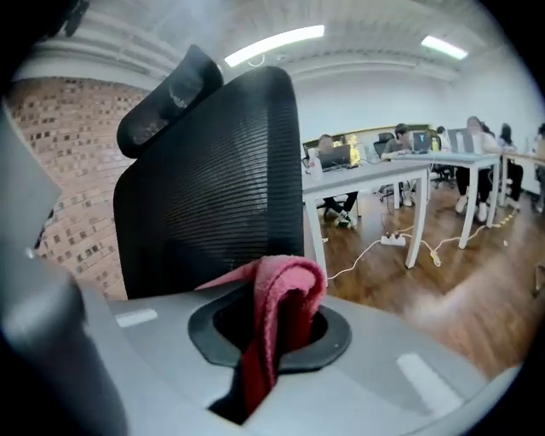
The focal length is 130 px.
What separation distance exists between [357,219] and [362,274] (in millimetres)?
993

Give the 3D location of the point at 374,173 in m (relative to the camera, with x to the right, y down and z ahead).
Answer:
(0.514, -0.211, 0.538)

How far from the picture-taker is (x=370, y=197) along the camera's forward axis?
6.871 feet

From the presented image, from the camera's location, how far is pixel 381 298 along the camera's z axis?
0.590 metres

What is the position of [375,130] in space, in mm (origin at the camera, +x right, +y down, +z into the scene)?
(2181, -1800, 2023)

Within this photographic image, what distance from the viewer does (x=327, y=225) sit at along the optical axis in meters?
1.761

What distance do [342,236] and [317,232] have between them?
0.909m

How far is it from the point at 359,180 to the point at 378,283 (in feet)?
2.442

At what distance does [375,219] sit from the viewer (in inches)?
56.04

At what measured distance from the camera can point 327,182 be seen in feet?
2.090

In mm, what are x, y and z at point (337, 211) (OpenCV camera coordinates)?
(841, -42, 1571)

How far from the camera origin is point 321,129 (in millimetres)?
2254

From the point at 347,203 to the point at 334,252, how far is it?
73.5cm

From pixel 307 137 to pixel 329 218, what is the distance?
5.635 feet

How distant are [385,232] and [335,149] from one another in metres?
1.037

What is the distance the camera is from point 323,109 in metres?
2.031

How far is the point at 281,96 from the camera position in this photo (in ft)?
0.400

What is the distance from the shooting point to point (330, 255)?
117.4 centimetres
